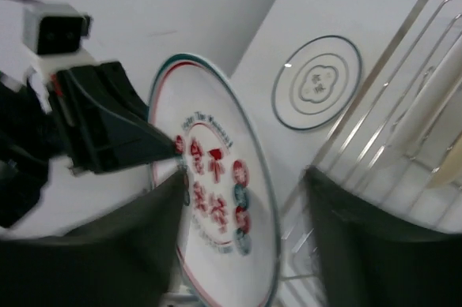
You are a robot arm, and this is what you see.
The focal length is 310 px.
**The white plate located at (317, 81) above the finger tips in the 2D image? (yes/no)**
yes

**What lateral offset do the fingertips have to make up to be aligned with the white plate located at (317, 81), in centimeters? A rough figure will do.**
12 centimeters right

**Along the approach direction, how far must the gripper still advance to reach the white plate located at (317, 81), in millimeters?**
335 millimeters

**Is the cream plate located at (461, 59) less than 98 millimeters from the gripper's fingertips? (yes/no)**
no

